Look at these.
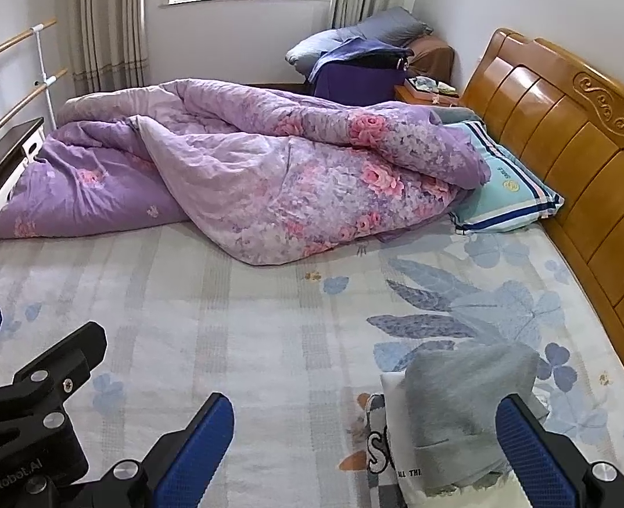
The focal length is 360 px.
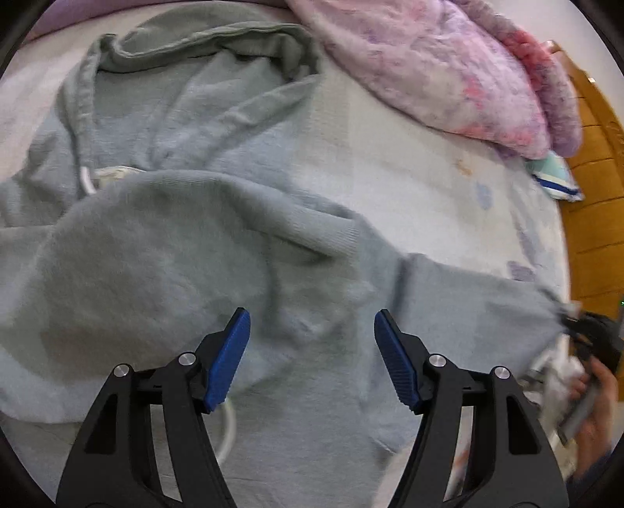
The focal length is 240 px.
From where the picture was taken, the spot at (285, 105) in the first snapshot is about 1181 mm away.
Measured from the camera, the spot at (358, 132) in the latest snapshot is 227 mm away.
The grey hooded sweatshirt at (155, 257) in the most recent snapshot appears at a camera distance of 133 mm.
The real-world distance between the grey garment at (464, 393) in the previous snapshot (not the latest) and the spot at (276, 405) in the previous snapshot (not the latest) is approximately 373 mm.
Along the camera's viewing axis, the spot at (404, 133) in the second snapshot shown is 258 mm out.
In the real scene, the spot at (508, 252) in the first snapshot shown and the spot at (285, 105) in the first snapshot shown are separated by 890 mm, point to point.
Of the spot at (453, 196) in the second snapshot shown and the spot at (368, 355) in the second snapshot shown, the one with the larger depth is the spot at (453, 196) in the second snapshot shown.
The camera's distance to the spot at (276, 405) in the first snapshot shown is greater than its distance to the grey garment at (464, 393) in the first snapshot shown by 206 mm.
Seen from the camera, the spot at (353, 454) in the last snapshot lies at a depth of 159 mm.
